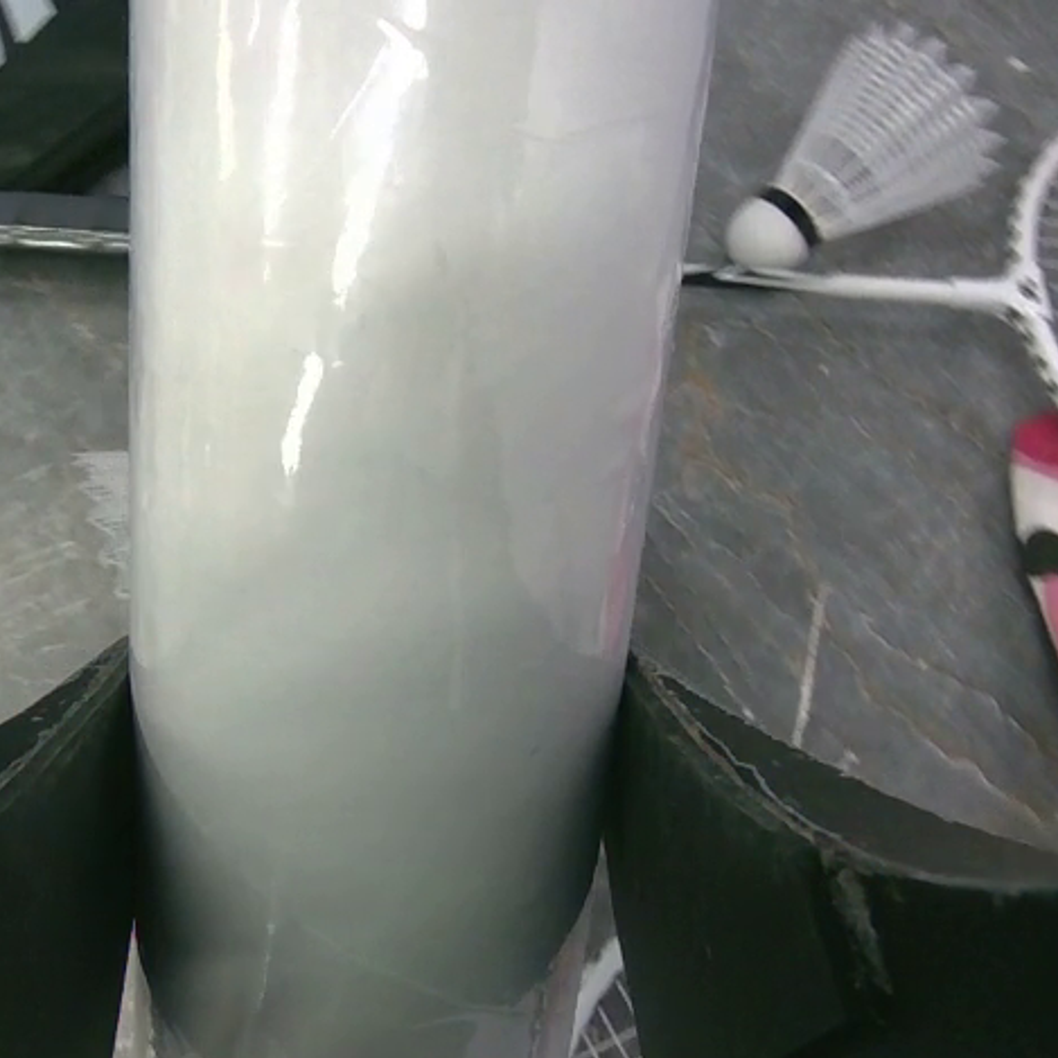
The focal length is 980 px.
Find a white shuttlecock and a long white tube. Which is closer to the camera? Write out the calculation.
White shuttlecock: at (894, 145), depth ≈ 30.6 cm
Long white tube: at (416, 159), depth ≈ 8.5 cm
Depths: 8.5 < 30.6
Closer: long white tube
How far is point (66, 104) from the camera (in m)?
0.34
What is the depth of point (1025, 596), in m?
0.32
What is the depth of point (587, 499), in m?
0.10
